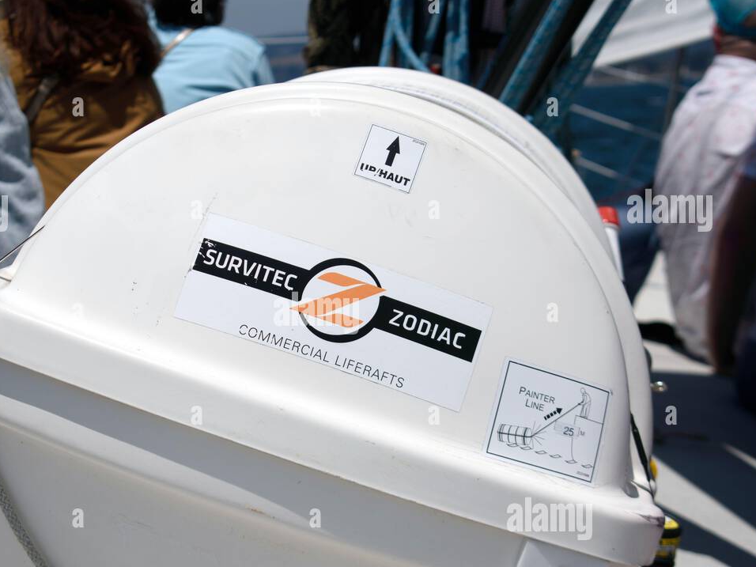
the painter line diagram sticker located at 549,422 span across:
0.11 m
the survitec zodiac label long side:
0.27 m
